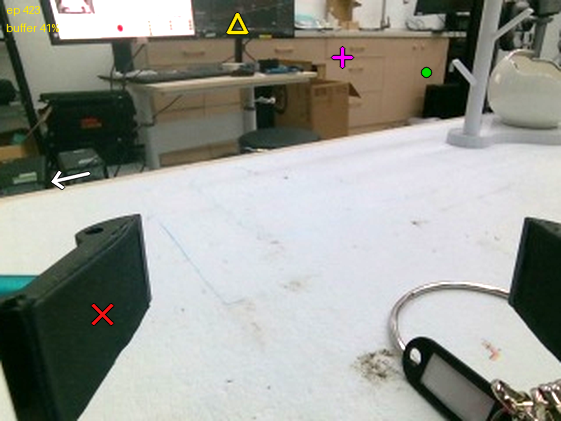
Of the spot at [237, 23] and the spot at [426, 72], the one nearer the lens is the spot at [237, 23].
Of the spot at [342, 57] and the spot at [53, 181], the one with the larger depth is the spot at [342, 57].
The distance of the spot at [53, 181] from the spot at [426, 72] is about 2.79 m.
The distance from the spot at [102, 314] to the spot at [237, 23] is 1.98 m.
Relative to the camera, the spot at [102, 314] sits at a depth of 0.07 m.
